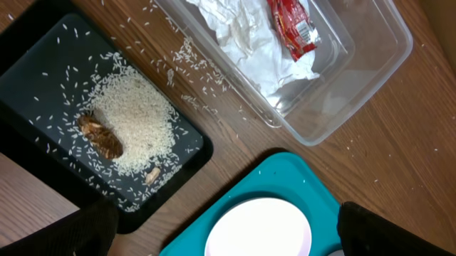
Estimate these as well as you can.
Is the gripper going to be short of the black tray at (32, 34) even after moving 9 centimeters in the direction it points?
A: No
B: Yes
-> B
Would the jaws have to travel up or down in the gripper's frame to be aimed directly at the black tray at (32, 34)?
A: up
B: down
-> A
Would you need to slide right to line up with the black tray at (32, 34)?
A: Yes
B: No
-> B
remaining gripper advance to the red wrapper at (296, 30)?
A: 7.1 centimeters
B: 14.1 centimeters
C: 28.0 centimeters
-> C
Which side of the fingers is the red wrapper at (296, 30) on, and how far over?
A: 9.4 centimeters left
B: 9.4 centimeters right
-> B
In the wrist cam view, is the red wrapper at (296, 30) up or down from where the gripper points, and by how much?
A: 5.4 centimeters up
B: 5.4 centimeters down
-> A
